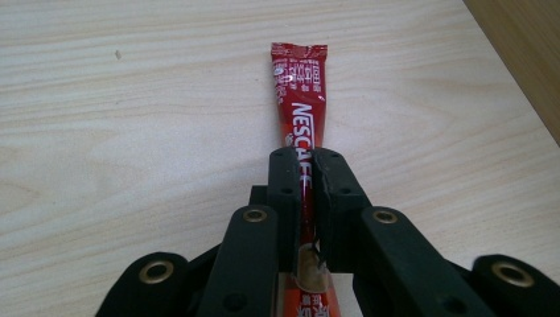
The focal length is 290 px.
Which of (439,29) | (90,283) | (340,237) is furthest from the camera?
(439,29)

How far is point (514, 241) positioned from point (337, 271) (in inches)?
3.42

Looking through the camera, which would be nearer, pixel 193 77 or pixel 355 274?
pixel 355 274

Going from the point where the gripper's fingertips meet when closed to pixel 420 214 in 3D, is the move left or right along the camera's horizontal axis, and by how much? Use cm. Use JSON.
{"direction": "right", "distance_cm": 4.8}

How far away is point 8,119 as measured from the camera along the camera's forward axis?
0.414ft

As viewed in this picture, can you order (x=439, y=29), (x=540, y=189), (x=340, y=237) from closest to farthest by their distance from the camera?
(x=340, y=237), (x=540, y=189), (x=439, y=29)

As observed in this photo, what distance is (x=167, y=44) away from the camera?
0.482 ft

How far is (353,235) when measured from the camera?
0.246ft

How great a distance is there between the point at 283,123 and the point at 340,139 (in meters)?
0.032

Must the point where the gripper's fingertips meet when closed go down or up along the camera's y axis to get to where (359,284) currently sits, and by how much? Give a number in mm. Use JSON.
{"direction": "down", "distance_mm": 25}

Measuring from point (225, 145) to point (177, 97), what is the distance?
1.37 inches

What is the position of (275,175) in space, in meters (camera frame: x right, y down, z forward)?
(-0.001, 0.005, 0.083)

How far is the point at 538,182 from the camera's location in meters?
0.125

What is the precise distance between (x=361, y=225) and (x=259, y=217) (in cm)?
2.5

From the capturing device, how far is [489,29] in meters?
0.156

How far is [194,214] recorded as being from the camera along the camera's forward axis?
4.46 inches

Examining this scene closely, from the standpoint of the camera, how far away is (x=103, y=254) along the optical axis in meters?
0.106

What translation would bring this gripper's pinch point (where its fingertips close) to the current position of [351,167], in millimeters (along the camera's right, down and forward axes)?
(21, -4, 10)

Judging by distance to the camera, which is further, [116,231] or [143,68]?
[143,68]

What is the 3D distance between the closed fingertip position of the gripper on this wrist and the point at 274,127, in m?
0.030

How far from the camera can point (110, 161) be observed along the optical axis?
0.120 metres

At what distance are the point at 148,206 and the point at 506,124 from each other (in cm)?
16.6

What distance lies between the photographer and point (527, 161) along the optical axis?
0.129 meters

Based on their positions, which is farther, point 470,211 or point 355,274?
point 470,211

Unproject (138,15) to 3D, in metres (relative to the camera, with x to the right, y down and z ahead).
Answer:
(-0.077, -0.078, 0.154)

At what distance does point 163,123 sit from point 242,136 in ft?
0.120

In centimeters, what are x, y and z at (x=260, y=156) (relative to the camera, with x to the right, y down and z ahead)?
(-0.8, -0.1, 12.5)
